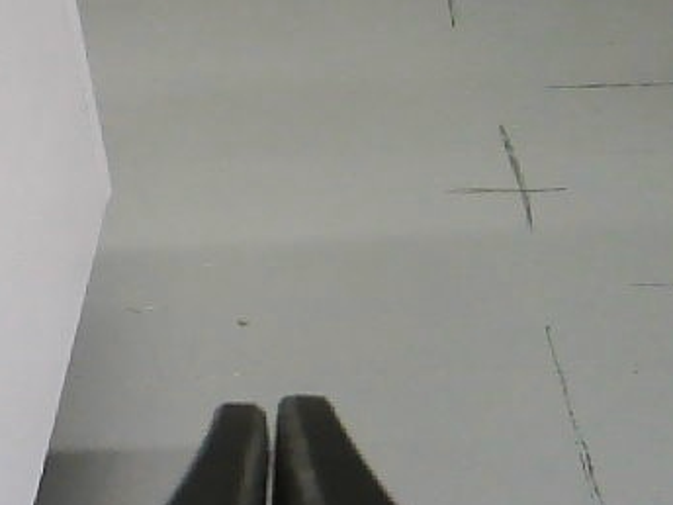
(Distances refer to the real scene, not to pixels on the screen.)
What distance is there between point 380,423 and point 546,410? 0.8 feet.
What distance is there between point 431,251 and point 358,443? 1.5 feet.
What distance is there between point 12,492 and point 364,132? 4.6 feet.
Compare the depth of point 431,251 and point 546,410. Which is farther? Point 431,251.
